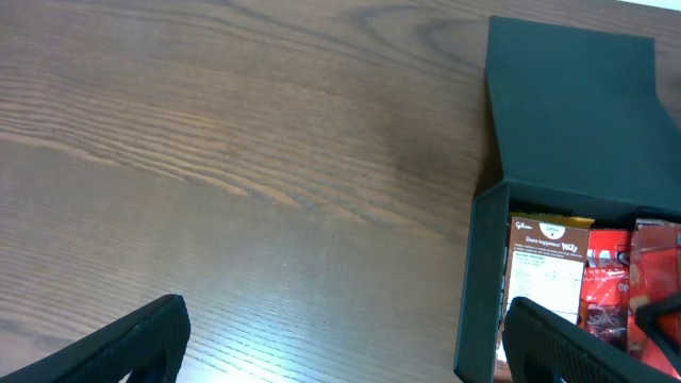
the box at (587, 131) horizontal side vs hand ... right
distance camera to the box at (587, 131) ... 352mm
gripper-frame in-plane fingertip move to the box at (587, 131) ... right 252mm; down 27mm
